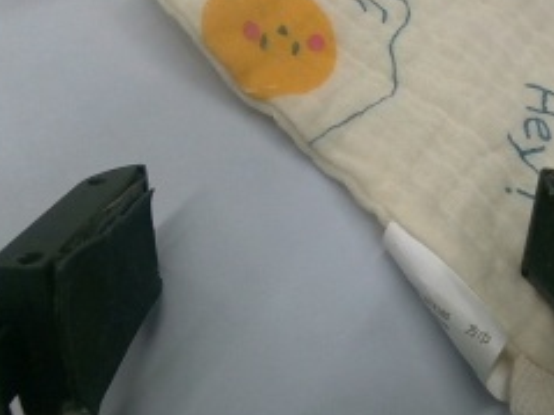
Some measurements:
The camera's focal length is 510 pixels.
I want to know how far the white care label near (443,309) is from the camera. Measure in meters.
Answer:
0.099 meters.
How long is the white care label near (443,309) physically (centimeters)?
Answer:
3.7 centimeters.
